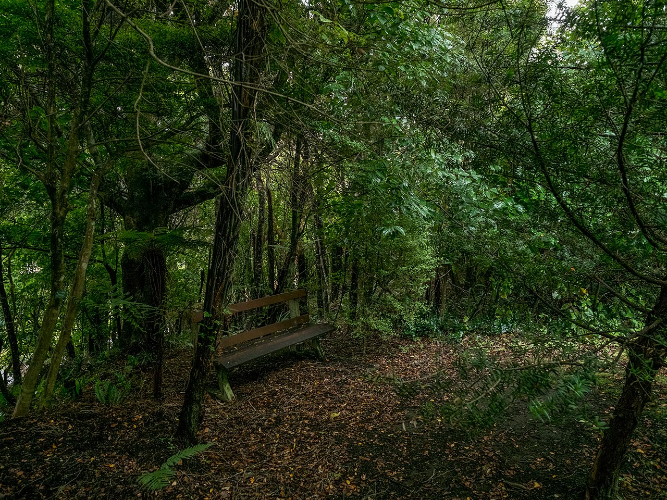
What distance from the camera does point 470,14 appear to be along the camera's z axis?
2.56m

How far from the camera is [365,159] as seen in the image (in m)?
3.72

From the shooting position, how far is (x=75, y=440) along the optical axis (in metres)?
2.99

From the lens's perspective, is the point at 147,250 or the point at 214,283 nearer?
the point at 214,283

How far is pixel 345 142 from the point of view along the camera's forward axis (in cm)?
425

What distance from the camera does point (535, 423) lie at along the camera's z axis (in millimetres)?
3764

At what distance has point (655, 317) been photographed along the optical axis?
6.86ft

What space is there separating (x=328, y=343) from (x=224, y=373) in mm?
2743

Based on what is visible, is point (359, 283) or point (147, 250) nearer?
point (147, 250)

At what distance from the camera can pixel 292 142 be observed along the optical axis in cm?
610

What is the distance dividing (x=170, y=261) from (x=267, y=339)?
8.70 ft

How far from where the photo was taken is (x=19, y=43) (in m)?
3.31

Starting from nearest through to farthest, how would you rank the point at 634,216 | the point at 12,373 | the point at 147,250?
1. the point at 634,216
2. the point at 147,250
3. the point at 12,373

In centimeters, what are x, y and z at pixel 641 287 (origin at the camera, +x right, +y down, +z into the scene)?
(221, 27, 253)

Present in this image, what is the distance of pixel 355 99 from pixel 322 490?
12.8ft

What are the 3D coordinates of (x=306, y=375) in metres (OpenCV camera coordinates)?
(-0.39, 1.79, 4.88)

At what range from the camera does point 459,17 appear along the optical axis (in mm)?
2806

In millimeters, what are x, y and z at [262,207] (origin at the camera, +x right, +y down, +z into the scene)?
(-1452, -870, 6989)

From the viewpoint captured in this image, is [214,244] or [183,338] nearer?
[214,244]

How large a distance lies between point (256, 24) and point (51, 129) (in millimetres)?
2102

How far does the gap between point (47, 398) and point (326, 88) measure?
431 cm

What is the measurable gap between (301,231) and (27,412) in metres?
4.33

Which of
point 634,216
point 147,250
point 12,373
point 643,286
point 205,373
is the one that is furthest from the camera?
point 12,373
